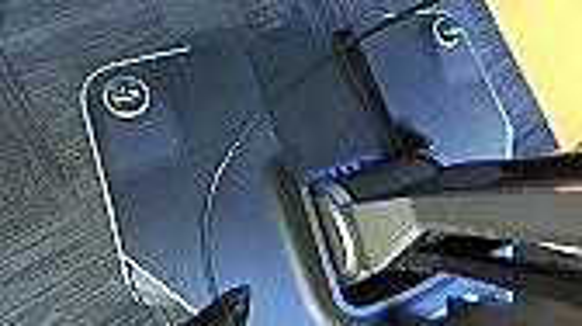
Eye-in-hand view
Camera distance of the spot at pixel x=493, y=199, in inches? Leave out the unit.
8.2
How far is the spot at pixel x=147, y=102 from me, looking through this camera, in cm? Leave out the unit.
39.8
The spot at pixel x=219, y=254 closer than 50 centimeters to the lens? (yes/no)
yes
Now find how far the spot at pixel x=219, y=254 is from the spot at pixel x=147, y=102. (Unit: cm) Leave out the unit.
21.5
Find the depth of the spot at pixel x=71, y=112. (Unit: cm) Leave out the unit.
61.8
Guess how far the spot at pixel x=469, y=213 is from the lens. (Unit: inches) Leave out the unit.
8.8
